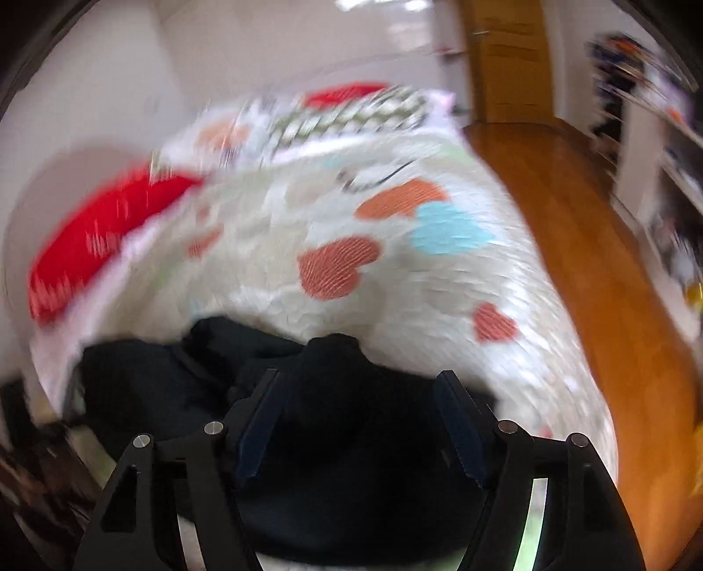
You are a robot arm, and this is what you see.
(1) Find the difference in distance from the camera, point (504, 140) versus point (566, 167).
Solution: 0.382 meters
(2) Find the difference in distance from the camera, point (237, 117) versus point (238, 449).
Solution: 0.583 meters
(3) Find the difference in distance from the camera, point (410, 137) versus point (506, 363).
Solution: 0.308 meters
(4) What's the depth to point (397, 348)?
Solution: 0.202 meters
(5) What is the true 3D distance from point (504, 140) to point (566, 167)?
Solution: 0.592 meters
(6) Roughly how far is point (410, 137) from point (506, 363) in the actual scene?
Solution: 0.499 meters
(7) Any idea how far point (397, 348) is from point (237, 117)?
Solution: 0.872 meters
